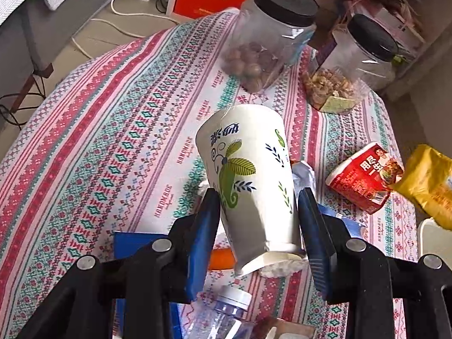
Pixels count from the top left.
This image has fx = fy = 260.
In terms of the image's left and right, which way does the paper cup go to reach the striped cushion at <106, 156>?
A: right B: left

B

Which is it for the paper cup to reach the striped cushion at <106, 156>: farther from the camera, or closer to it?
A: closer B: farther

B

With fingers that open to 1.3 centimeters, is the paper cup too wide for the gripper to close around it?
A: No B: Yes

B

